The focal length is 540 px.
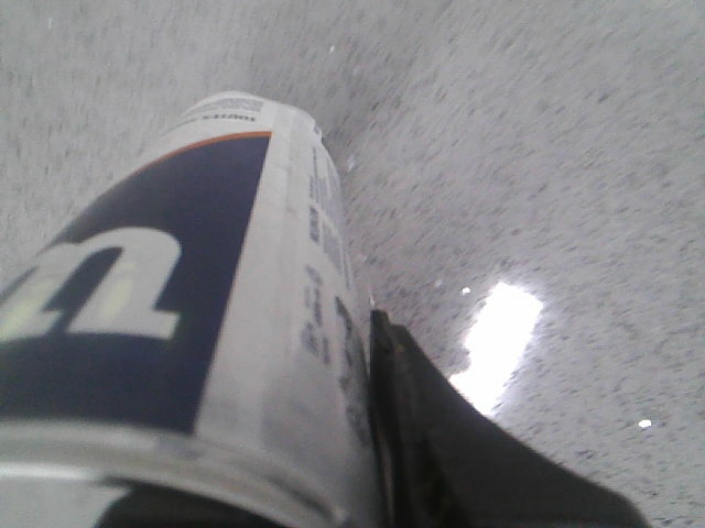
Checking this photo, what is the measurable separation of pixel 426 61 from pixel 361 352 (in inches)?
8.58

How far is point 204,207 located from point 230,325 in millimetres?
32

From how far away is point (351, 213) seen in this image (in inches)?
11.11

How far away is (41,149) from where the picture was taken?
30.2 centimetres

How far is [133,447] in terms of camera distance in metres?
0.057

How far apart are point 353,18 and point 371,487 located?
264mm

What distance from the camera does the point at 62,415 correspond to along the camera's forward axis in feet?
0.189

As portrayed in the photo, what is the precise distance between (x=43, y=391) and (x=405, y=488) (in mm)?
46

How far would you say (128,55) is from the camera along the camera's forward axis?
0.303m

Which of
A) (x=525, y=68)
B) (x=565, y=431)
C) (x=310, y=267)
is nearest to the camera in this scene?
(x=310, y=267)

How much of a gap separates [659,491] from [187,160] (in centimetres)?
26.3

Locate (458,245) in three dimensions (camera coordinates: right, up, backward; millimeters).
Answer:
(54, -3, -276)

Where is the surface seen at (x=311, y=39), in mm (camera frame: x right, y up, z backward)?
(-23, 109, -295)

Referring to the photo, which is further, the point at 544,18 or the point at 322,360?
the point at 544,18

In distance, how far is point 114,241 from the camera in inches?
3.54

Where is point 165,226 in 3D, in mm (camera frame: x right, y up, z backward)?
(-33, 2, -96)

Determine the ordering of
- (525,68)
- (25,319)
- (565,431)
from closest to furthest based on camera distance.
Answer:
1. (25,319)
2. (565,431)
3. (525,68)

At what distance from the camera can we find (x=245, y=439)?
2.57 inches

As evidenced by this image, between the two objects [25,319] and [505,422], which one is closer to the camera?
[25,319]

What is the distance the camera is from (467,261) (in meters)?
0.274

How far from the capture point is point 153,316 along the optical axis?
2.92 inches

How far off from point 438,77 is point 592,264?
0.405 feet
